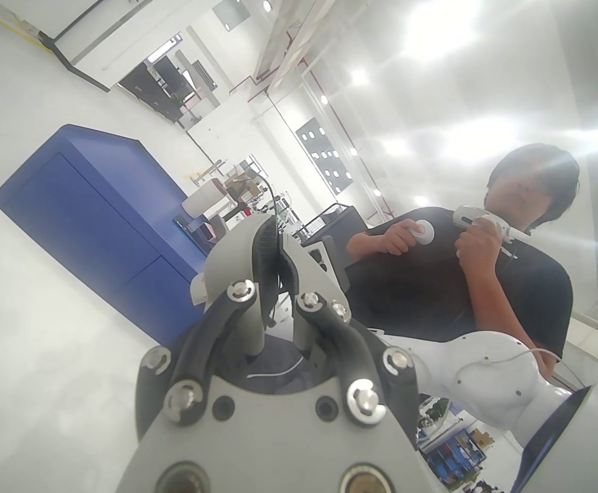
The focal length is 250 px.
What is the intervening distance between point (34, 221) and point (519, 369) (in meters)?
0.855

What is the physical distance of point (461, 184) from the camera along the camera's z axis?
5369 millimetres

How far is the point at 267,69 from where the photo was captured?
639.9 cm

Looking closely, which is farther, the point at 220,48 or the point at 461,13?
the point at 220,48

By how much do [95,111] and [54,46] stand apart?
113.0 centimetres

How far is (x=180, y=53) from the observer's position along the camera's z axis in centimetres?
502.3

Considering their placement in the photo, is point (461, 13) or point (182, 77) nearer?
point (461, 13)

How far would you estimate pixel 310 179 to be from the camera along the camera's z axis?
23.760 ft

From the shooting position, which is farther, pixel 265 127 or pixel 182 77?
pixel 265 127

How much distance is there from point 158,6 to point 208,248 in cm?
443.3

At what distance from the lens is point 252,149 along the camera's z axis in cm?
663.4

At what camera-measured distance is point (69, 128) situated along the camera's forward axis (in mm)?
422

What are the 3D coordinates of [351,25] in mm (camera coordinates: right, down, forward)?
(1098, -4530, 4741)

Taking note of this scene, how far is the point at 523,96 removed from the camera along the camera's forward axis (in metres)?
3.646

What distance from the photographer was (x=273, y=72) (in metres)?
6.538

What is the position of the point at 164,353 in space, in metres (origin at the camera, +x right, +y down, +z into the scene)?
(-0.042, 0.034, 0.073)

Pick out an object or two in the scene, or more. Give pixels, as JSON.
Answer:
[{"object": "strap", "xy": [274, 202]}]

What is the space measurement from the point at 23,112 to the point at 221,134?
202.86 inches
